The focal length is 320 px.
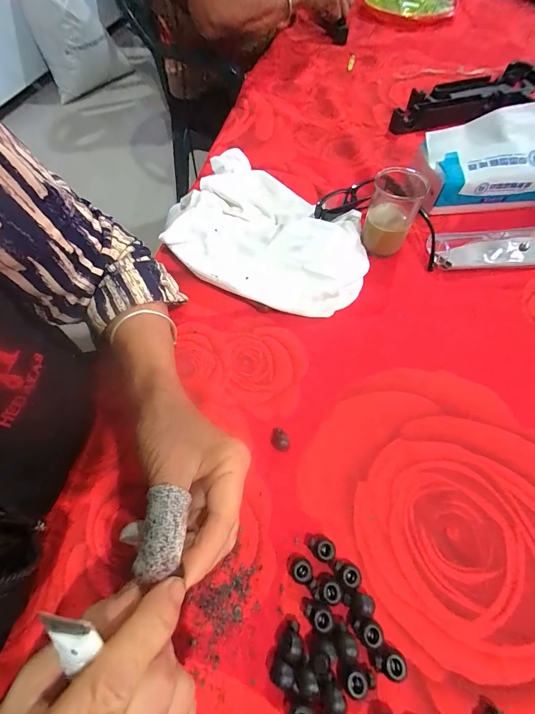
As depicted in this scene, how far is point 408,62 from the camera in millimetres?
608

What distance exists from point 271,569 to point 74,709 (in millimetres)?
141

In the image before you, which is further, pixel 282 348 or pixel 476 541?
pixel 282 348

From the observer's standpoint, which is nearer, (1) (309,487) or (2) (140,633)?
(2) (140,633)

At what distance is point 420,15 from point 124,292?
920 mm

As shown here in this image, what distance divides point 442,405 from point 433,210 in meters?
0.260

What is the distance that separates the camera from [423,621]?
21.1 cm

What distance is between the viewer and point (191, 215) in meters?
0.366

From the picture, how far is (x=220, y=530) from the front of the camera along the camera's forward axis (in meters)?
0.182

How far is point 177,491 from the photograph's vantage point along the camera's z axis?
180mm

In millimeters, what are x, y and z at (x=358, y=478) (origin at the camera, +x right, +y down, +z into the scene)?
(73, 99, 258)

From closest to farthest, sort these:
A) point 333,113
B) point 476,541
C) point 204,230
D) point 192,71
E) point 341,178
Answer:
point 476,541, point 204,230, point 341,178, point 333,113, point 192,71

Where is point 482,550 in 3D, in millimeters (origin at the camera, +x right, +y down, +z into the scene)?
(154, 139, 229)

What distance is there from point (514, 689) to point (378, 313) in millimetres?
286

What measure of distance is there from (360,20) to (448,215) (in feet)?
2.287

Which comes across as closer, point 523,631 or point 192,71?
point 523,631

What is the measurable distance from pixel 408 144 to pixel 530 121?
16.3cm

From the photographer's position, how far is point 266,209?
386mm

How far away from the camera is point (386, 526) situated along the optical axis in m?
0.241

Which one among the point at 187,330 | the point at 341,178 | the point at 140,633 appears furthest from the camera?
the point at 341,178

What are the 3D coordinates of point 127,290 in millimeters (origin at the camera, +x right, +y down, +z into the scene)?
(-123, -58, 280)

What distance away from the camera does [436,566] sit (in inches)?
8.90

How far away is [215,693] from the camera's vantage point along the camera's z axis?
19.2 cm
